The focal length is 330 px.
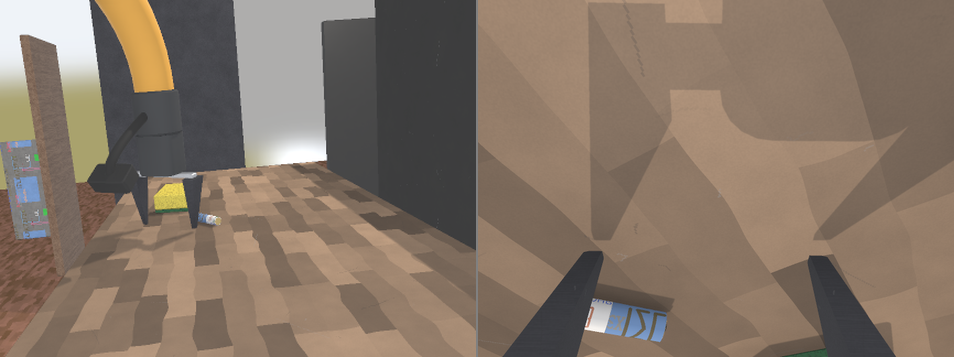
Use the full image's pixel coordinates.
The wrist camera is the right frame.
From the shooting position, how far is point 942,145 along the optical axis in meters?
0.115

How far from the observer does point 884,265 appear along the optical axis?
0.506 ft

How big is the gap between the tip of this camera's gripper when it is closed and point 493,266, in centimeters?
9.8

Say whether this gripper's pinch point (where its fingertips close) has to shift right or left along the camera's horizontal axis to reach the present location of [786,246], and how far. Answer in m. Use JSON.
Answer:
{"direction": "right", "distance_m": 0.035}

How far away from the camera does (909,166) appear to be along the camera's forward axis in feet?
0.394

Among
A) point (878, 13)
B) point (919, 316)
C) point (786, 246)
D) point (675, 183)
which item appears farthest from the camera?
point (919, 316)

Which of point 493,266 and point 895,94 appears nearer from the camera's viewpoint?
point 895,94

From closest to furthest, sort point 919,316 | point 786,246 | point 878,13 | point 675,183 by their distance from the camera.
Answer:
point 878,13 → point 675,183 → point 786,246 → point 919,316

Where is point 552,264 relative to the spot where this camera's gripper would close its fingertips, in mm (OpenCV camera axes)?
(-70, 6, 11)

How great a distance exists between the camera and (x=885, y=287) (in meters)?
0.165

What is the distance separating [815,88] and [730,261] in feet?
0.281

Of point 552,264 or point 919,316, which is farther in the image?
point 919,316

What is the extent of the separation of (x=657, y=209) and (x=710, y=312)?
77 mm

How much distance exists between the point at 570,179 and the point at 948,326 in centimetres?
21.6

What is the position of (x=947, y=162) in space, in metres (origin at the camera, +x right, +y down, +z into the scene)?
(0.084, -0.006, 0.119)

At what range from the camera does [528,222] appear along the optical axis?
0.436 feet

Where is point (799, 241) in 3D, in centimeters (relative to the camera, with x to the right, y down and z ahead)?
(3.6, 2.7, 14.3)

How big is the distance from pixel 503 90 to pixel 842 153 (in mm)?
111

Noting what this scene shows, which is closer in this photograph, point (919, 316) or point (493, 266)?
point (493, 266)

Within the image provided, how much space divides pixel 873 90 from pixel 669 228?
9.0 centimetres

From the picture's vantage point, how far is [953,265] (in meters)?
0.156

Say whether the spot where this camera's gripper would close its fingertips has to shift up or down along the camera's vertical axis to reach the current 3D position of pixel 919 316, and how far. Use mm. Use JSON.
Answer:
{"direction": "down", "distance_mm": 43}

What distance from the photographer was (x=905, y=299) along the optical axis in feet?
0.564

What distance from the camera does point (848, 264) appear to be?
153 mm

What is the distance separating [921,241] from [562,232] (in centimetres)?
15.4

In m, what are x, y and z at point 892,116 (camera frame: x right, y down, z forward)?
(0.058, -0.020, 0.108)

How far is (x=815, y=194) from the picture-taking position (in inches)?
5.01
